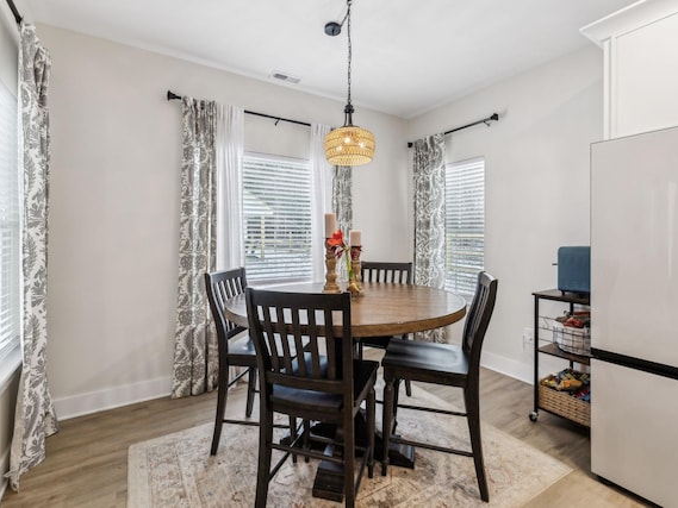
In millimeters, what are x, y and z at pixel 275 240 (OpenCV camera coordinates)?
(-593, -124, 3419)

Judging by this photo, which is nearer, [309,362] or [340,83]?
[309,362]

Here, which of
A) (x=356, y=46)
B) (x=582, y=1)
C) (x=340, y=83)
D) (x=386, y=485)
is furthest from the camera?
(x=340, y=83)

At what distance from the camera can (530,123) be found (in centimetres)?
309

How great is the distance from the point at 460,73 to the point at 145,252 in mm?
3033

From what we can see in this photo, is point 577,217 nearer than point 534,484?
No

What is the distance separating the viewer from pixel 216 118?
9.77 feet

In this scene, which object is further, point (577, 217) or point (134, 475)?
point (577, 217)

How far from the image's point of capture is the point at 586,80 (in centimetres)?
271

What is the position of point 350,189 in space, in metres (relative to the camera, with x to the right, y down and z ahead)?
(0.12, -0.67, 3.76)

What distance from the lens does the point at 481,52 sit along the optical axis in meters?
2.85

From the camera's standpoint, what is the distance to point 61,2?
88.8 inches

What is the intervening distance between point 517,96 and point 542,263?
58.1 inches

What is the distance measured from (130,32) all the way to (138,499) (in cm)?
290

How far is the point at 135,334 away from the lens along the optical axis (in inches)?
109

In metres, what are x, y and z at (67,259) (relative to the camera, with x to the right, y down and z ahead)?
(-1.88, 0.04, 2.52)

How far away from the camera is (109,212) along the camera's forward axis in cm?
265

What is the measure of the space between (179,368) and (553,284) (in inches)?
121

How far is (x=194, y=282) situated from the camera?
2.87 m

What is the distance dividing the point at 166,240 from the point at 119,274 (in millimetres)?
402

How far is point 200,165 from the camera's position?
2.89 meters

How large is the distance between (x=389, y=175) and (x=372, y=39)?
1671mm

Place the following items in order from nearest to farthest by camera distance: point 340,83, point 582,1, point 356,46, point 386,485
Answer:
point 386,485, point 582,1, point 356,46, point 340,83
